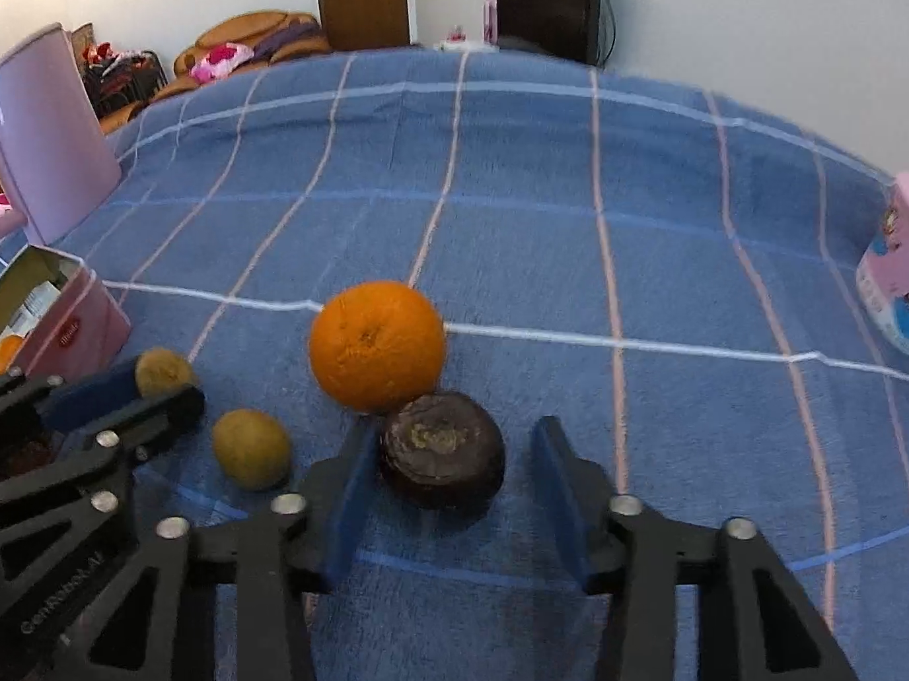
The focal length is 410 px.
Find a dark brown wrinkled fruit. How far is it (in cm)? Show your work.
Location: (442, 454)
Opposite edges: (381, 445), (504, 454)
Size in the image = √((504 - 381)² + (454 - 445)²) = 123 px
True size ≈ 3.4 cm
Distance = focal length × true size / size in the image = 410 × 3.4 / 123 = 11.3 cm
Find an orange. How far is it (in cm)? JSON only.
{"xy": [376, 341], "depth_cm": 11.7}
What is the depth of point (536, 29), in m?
1.355
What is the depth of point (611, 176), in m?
0.223
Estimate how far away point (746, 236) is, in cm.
20.0
